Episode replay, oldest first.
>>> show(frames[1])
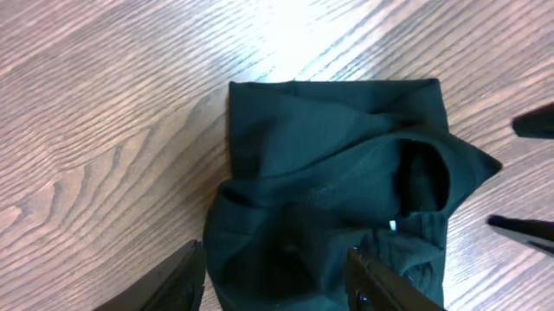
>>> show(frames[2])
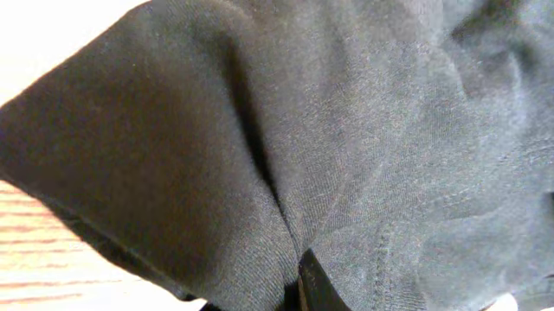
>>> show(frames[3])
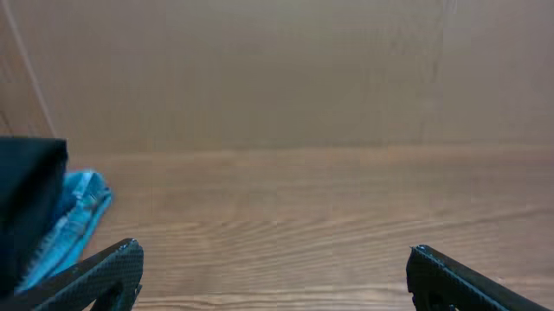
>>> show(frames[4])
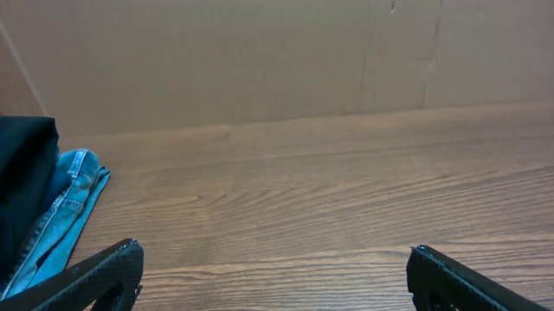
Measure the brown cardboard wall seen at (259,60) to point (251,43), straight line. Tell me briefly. Around 1.3 inches, point to point.
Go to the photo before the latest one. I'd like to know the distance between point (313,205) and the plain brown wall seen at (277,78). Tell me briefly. I'd say 10.9 inches.
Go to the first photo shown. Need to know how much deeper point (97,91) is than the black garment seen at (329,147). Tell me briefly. Something like 1.2 inches.
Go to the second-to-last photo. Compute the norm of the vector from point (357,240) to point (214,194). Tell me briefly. 9.3 inches or so.
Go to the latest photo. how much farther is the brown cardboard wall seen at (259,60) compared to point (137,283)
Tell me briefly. Estimated 18.3 inches.
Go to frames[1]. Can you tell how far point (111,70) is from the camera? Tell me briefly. About 8.7 inches.
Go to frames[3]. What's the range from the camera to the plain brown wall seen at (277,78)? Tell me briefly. 22.5 inches or so.
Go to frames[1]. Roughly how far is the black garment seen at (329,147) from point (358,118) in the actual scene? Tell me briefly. My estimate is 1.1 inches.
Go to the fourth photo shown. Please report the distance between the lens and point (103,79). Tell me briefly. Roughly 21.7 inches from the viewpoint.
